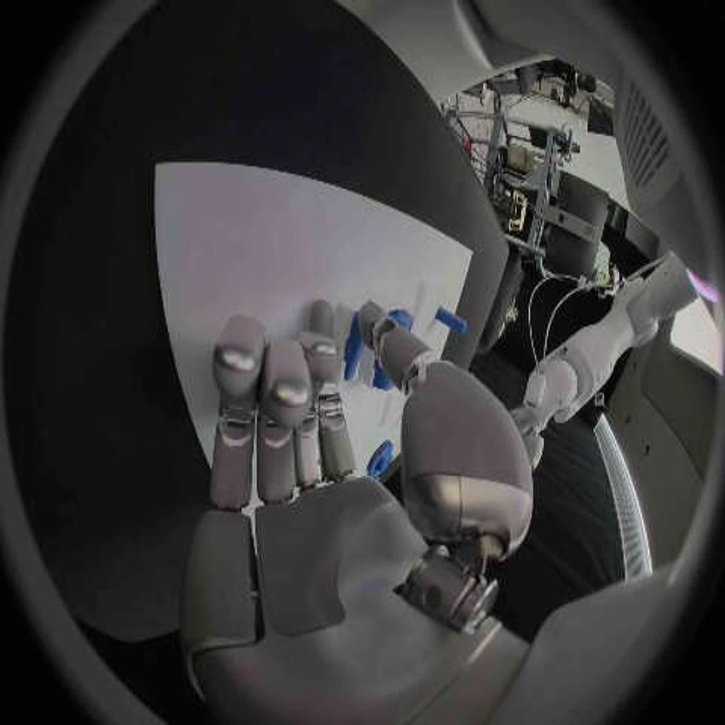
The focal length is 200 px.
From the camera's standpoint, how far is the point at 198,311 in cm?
8.4

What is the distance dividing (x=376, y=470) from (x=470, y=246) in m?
0.35

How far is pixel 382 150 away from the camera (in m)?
0.12

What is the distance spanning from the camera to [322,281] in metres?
0.13

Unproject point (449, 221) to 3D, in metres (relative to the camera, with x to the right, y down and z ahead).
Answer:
(0.113, -0.140, 0.213)

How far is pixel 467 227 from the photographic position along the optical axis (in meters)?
0.25

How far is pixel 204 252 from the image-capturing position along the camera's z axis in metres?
0.07

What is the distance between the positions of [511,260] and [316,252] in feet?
5.19

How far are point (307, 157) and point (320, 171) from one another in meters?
0.01

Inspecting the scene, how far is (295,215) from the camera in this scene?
0.326 ft

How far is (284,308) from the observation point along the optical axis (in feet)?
0.40

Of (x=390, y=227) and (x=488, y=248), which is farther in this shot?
(x=488, y=248)

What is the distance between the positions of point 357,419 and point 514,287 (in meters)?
1.68

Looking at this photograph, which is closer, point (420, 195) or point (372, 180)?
point (372, 180)

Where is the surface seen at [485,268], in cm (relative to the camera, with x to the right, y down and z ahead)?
(30.1, -17.7, 40.2)

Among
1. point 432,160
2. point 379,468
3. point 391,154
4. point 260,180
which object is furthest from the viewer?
point 379,468

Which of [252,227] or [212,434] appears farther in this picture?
[212,434]

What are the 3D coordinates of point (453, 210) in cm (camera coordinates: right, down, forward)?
(12.0, -15.2, 21.0)

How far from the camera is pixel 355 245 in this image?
0.14 m

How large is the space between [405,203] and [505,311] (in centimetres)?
162.5

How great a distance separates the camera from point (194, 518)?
4.89 inches

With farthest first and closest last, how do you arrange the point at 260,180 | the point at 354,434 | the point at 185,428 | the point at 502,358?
1. the point at 502,358
2. the point at 354,434
3. the point at 185,428
4. the point at 260,180

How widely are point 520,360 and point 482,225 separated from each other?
305.4 centimetres
